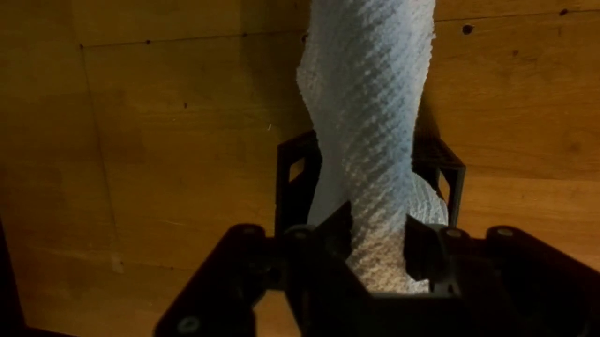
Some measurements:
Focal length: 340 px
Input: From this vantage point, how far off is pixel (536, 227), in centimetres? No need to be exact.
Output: 35 centimetres
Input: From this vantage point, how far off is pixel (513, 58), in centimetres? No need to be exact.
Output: 32 centimetres
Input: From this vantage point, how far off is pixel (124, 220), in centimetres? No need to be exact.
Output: 50 centimetres
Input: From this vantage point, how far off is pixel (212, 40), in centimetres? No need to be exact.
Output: 39 centimetres
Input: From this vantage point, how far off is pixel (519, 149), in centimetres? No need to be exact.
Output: 34 centimetres
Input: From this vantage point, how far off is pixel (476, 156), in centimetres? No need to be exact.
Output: 35 centimetres
